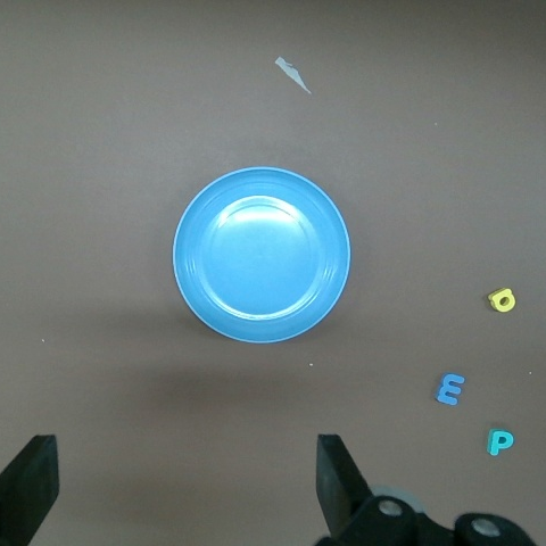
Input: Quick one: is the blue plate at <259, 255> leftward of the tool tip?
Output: no
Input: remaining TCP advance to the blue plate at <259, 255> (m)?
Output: 0.35
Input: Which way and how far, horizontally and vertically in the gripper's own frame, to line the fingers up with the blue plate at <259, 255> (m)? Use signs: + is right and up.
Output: [0.06, 0.06]
